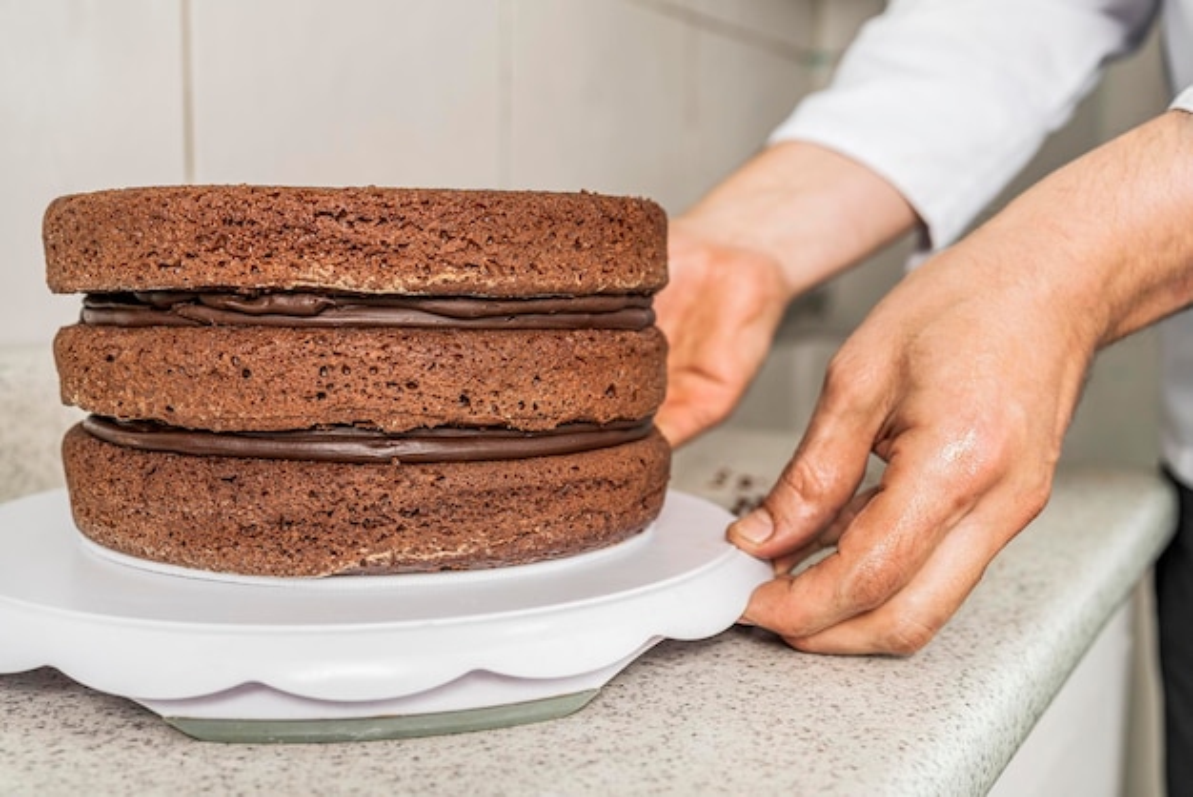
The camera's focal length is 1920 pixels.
Prompt: i need the depth for the bottom cake layer near x=361, y=506
Use centimetres. Number only.
Response: 67.6

Prompt: Can u tell how long the bottom cake layer near x=361, y=506 is
Use centimetres. Number only.
Response: 20.8

Prompt: How long is the chocolate ganache layer near x=363, y=313 from one end to the other (centimetres)? Number only.
Response: 20.0

Prompt: So how far away from us is the layered chocolate cake near x=359, y=376 in this picture (centimetres)? Number only.
Response: 66.8

Prompt: how big is the layered chocolate cake near x=359, y=376 lengthwise
Use centimetres. Number only.
Response: 21.2

Prompt: Measure longest side of the middle cake layer near x=363, y=376. Use centimetres. Number only.
Response: 21.1

